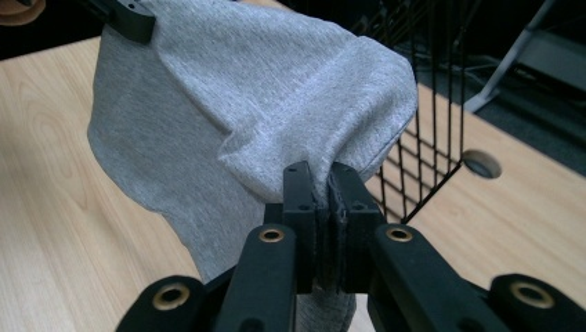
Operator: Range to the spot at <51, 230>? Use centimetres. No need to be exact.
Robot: Around 28 cm.
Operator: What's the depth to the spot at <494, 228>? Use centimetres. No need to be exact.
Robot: The camera is 32 cm from the spot at <494, 228>.
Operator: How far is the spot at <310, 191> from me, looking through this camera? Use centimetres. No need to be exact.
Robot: I'd say 9 cm.
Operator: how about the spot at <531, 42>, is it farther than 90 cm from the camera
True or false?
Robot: true
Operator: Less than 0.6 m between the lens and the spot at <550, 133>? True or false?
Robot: false
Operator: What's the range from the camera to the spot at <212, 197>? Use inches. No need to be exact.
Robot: The spot at <212, 197> sits about 7 in away.
